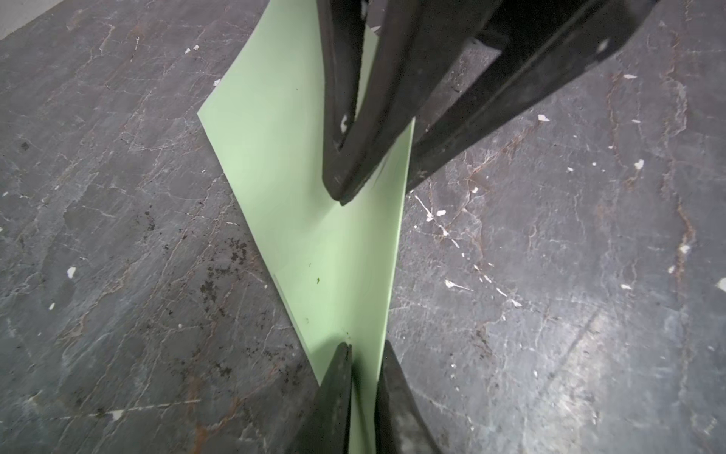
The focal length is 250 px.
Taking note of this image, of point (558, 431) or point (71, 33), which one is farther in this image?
point (71, 33)

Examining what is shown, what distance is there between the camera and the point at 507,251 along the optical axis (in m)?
0.11

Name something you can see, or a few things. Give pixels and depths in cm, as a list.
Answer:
- sheet [314, 235]: 12.5 cm

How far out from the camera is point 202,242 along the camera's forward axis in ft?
0.43

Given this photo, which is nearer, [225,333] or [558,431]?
[558,431]

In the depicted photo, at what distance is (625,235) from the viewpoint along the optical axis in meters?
0.11

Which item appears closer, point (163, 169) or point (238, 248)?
point (238, 248)

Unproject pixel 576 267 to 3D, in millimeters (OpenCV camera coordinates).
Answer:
(91, 21, 108)

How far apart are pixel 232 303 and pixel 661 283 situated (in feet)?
0.60

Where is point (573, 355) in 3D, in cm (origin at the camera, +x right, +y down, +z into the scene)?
(8.0, 5.0, 9.5)

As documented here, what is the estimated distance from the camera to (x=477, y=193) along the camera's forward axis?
12.7 cm

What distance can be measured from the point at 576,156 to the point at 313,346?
0.15 meters

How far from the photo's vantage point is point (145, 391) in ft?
0.35

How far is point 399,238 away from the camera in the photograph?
0.12 metres

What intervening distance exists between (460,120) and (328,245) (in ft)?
0.25

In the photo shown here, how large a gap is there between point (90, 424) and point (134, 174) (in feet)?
0.40

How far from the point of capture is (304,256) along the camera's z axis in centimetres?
12.1

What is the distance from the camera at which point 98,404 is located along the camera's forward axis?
107 mm
